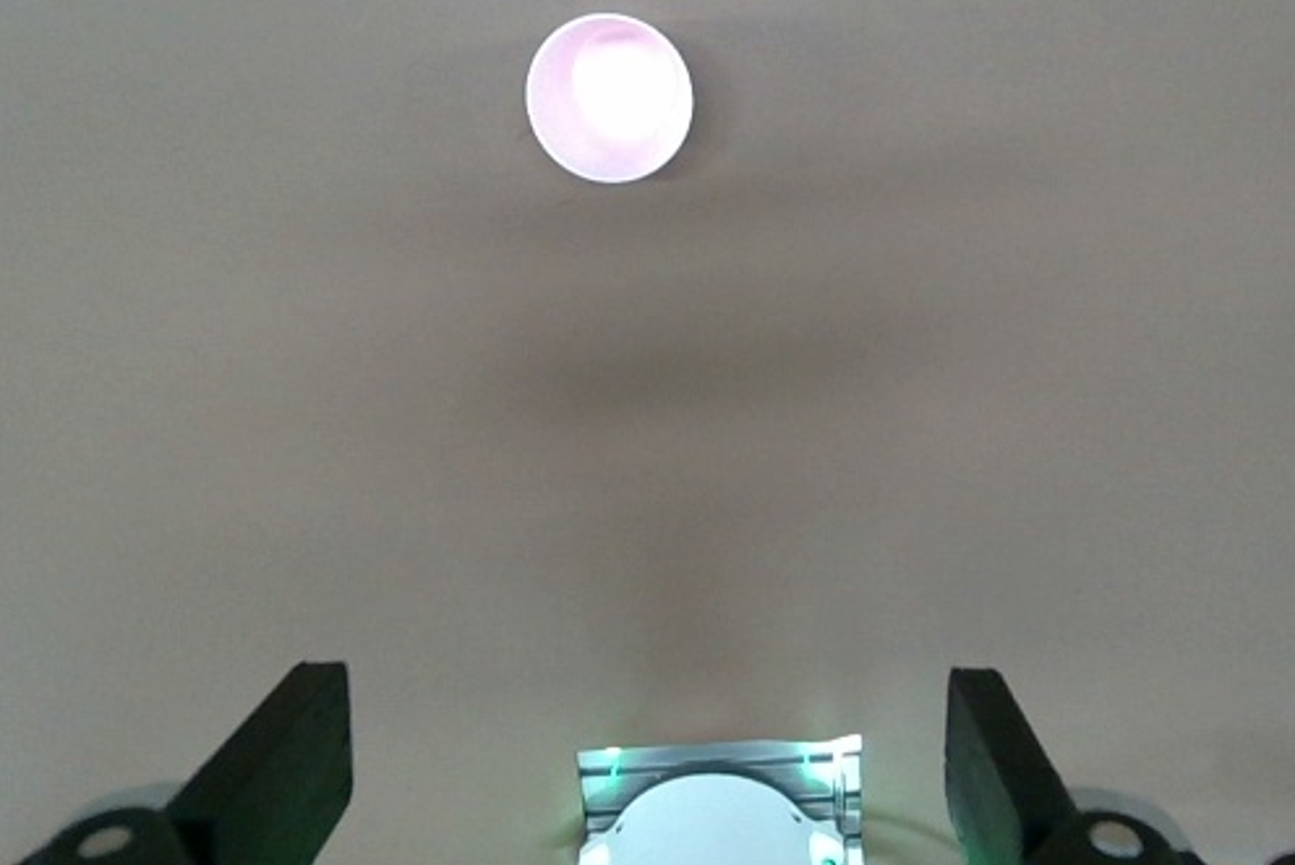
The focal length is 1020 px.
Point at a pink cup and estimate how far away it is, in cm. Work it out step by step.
Location: (609, 97)
Edge pixels: (609, 14), (609, 184)
Apparent span = 184 - 14 = 170 px
True span ≈ 8.5 cm
Depth = focal length × true span / apparent span = 1020 × 8.5 / 170 = 51.0 cm
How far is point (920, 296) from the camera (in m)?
0.585
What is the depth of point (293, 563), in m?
0.644
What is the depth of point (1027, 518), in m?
0.637
